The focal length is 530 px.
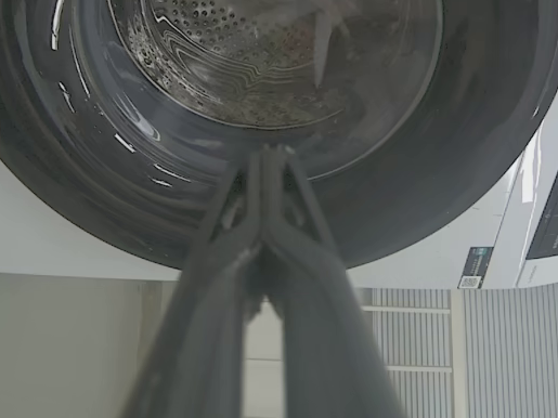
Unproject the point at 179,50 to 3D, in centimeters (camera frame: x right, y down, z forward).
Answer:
(-9.7, -15.2, 49.8)

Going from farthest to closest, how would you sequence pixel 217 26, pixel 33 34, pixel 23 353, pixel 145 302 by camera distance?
pixel 145 302, pixel 23 353, pixel 217 26, pixel 33 34

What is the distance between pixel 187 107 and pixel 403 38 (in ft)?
0.75

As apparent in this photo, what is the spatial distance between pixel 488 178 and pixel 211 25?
0.28 metres

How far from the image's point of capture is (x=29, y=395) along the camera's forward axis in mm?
1088

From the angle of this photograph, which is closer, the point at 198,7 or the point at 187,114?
the point at 198,7

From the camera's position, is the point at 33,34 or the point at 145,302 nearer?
the point at 33,34

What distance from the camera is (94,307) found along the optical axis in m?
1.40

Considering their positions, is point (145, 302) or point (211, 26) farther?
point (145, 302)

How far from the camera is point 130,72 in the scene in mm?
503

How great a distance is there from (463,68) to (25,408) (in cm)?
103.9

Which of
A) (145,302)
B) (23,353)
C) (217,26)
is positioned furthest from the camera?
(145,302)

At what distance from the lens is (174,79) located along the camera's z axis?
20.46 inches

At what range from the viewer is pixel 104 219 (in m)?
0.53

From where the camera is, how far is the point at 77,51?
0.46 metres

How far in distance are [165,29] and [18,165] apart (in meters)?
0.18

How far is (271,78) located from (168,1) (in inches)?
4.75

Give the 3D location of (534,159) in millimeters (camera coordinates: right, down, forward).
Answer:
(243, -47, 508)

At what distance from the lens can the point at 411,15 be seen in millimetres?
431

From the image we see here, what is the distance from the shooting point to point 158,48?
19.54 inches

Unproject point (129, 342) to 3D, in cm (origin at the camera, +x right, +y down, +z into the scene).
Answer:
(-45.8, 40.5, 169.7)

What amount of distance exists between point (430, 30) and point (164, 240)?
0.32 m

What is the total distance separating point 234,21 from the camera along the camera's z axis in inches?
18.71
